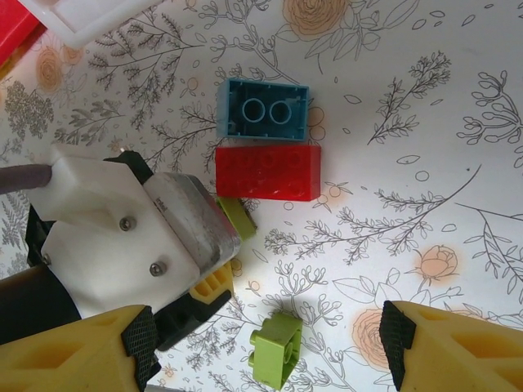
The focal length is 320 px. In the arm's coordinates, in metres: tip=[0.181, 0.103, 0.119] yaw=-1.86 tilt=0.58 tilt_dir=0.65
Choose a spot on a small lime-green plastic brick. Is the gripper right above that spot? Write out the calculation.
Small lime-green plastic brick: pixel (276, 342)
Where the gripper would land: (352, 236)
Offset right in the picture ≈ -0.037 m
Offset up in the picture ≈ -0.061 m
Picture right, in the arm's axes = (cos(yaw), sin(yaw)) = (cos(-1.86), sin(-1.86)) = (-0.285, -0.958)
Picture up, in the arm's axes = (-sin(yaw), cos(yaw)) = (0.958, -0.285)
Move = offset right × picture right + offset up × picture up = -0.037 × (-0.285, -0.958) + (-0.061) × (0.958, -0.285) = (-0.048, 0.053) m
Goal = tip + move = (0.181, 0.103) + (-0.048, 0.053) = (0.133, 0.156) m
Distance to move = √((-0.048)² + 0.053²) = 0.072 m
Lined up (within 0.02 m)? 0.072 ≥ 0.02, so no
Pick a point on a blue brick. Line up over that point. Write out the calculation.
Blue brick: pixel (255, 109)
Where the gripper would land: (352, 236)
Offset right in the picture ≈ -0.049 m
Offset up in the picture ≈ 0.075 m
Picture right, in the arm's axes = (cos(yaw), sin(yaw)) = (cos(-1.86), sin(-1.86)) = (-0.285, -0.958)
Picture up, in the arm's axes = (-sin(yaw), cos(yaw)) = (0.958, -0.285)
Move = offset right × picture right + offset up × picture up = -0.049 × (-0.285, -0.958) + 0.075 × (0.958, -0.285) = (0.086, 0.026) m
Goal = tip + move = (0.181, 0.103) + (0.086, 0.026) = (0.267, 0.129) m
Distance to move = √(0.086² + 0.026²) = 0.090 m
Lined up before the move (within 0.02 m)? 0.090 ≥ 0.02, so no
